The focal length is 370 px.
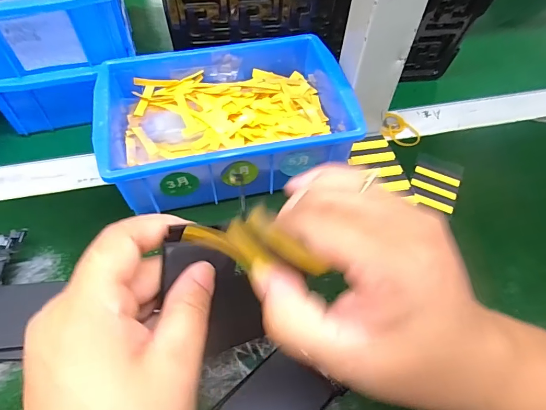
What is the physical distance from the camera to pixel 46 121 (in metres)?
0.351

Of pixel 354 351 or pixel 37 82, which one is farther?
pixel 37 82

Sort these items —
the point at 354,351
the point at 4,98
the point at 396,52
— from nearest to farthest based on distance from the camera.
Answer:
the point at 354,351, the point at 396,52, the point at 4,98

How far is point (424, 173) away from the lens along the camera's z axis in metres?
0.341

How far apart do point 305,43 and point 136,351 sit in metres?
0.302

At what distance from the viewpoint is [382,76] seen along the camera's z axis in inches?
11.92

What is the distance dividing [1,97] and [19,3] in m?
0.089

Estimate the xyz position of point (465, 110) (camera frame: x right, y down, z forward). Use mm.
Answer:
(209, -103, 400)

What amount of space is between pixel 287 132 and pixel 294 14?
115mm

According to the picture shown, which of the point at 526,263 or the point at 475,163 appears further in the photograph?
the point at 475,163

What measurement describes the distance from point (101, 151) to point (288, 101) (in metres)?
0.159

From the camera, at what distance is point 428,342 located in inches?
5.13

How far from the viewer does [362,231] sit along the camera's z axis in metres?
0.129

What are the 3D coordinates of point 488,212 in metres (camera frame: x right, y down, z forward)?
(0.190, 0.007, 0.326)

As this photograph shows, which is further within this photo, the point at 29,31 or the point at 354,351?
the point at 29,31

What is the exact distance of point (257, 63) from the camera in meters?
0.347

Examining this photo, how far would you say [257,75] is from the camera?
0.353 meters

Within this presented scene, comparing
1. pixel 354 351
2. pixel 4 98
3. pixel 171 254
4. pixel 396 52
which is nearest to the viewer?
pixel 354 351

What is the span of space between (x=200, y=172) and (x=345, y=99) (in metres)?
0.130

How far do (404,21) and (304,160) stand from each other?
123 mm

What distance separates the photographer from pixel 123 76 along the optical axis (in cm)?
32.4

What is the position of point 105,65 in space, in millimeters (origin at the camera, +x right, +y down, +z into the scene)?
(-143, -119, 315)

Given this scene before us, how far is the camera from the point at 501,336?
151 mm
